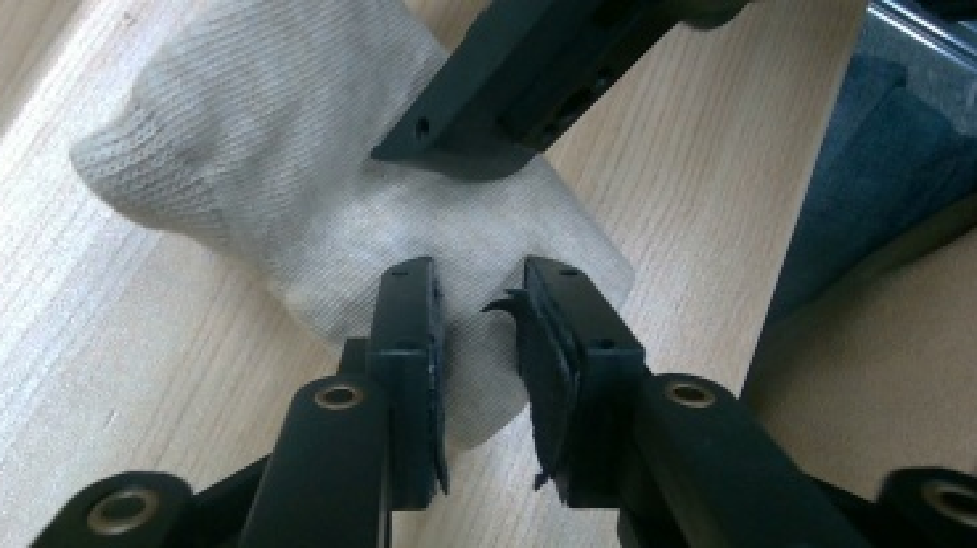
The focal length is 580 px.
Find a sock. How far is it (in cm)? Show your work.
Position in the image: (313, 199)
Endpoints: (183, 32), (515, 364)
Span in the image = sqrt((515 - 183)**2 + (364 - 32)**2) = 470 px
Actual span ~ 7.1 cm
Depth = focal length * actual span / span in the image = 580 * 7.1 / 470 = 8.8 cm
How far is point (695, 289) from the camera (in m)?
0.14
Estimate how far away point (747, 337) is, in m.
0.14
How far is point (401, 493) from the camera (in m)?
0.08
